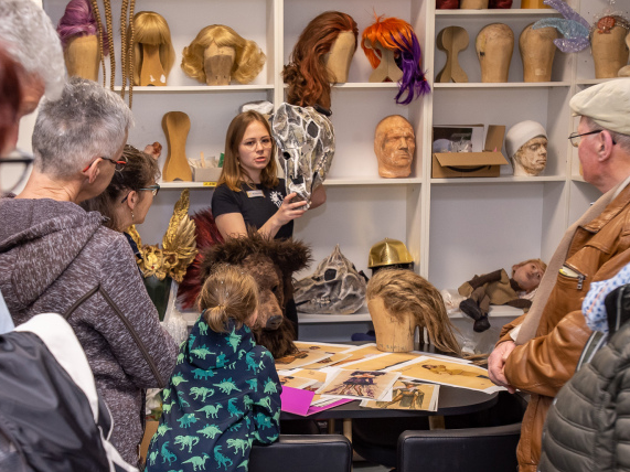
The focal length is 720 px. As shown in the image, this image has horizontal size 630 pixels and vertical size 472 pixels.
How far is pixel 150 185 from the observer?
2.34 metres

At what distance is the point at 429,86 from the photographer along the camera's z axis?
3.73 metres

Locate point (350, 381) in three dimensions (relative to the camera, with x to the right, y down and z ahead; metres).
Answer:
(0.11, 0.45, 2.23)

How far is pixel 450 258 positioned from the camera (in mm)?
4356

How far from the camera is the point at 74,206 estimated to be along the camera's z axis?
1.56 m

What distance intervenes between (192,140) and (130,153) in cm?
175

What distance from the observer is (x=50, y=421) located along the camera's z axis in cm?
78

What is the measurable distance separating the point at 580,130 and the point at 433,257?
2441 mm

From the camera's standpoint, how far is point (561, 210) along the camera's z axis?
160 inches

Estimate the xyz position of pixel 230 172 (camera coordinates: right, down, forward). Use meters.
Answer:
(-0.39, -0.29, 3.33)

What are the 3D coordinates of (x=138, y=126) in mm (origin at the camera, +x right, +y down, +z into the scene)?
(-975, -607, 3990)

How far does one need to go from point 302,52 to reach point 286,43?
0.91 ft

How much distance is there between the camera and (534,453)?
1815 mm

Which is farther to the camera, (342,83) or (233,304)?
(342,83)

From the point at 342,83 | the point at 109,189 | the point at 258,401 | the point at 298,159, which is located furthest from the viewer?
the point at 342,83

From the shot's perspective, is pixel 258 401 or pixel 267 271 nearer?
pixel 258 401

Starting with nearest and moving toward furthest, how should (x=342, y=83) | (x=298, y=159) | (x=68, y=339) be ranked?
(x=68, y=339) < (x=298, y=159) < (x=342, y=83)

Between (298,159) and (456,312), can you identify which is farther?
(456,312)

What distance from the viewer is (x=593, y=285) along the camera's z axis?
139 cm

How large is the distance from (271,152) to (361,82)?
98cm

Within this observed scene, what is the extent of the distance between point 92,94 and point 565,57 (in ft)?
9.95

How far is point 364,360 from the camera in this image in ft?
8.11

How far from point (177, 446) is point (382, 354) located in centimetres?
96
